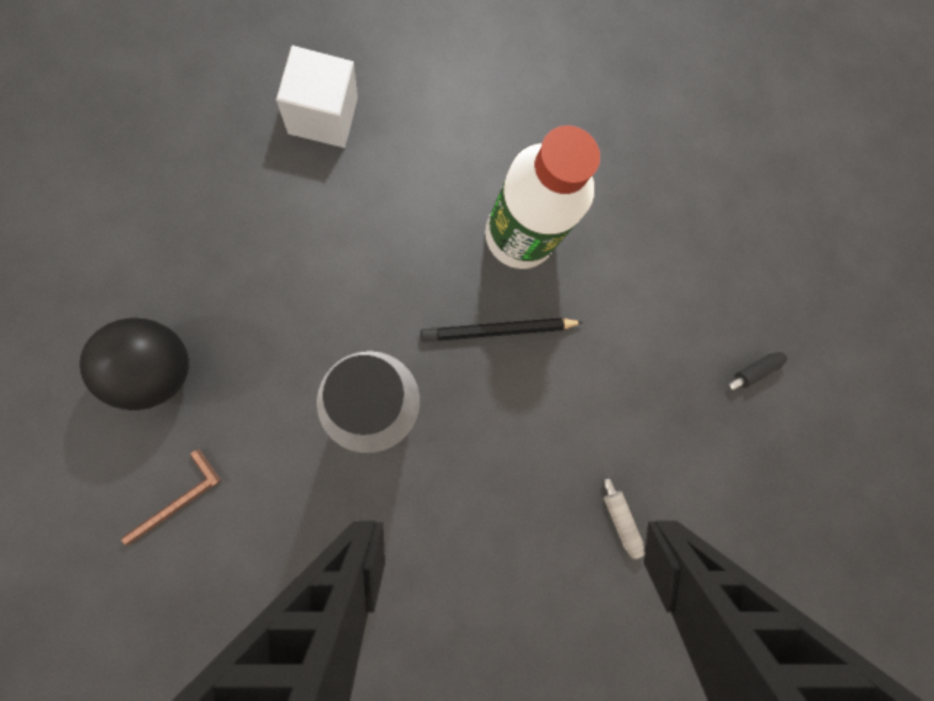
Compute the lateral displacement of the plug located at column 758, row 370 from the center of the fingertips. No need to be exact. Right: 19cm.
How far the fingers are from the block located at column 318, row 97? No need to be exact. About 30cm.
What is the current distance between the fingertips and the plug located at column 623, row 520? No need to be exact. About 24cm.
How far left or right should I steer the arm to line up with the ball located at column 134, row 364? No need to be exact. Left: 18cm.
